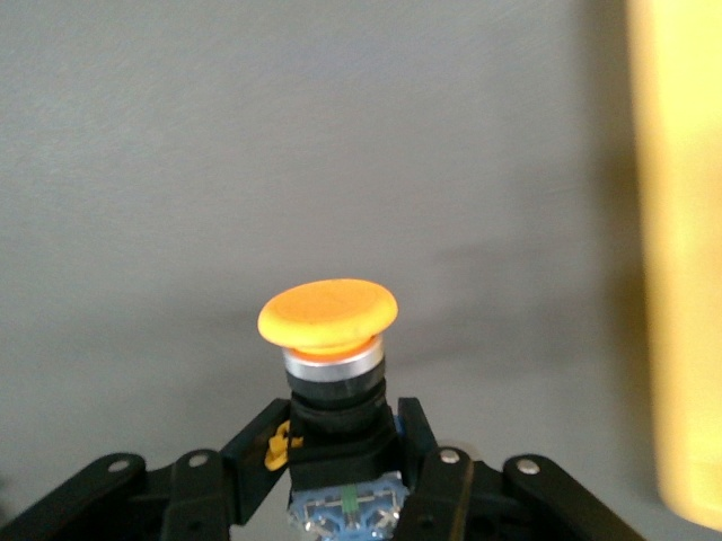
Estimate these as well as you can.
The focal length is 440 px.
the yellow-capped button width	0.041 m
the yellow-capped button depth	0.123 m
